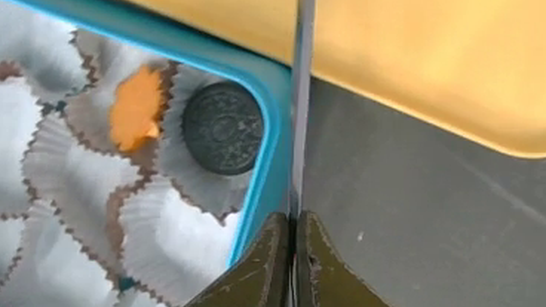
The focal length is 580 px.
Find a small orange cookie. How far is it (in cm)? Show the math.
Pixel: (137, 109)
Endpoints: (130, 152), (141, 67)
Apparent size = √((141 − 130)² + (152 − 67)²) = 86 px
True size ≈ 4.1 cm
Distance = focal length × true size / apparent size = 580 × 4.1 / 86 = 27.7 cm
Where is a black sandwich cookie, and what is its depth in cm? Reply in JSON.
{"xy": [223, 128], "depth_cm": 28.1}
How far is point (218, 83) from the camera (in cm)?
27.7
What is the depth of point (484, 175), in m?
0.276
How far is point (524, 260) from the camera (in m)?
0.280
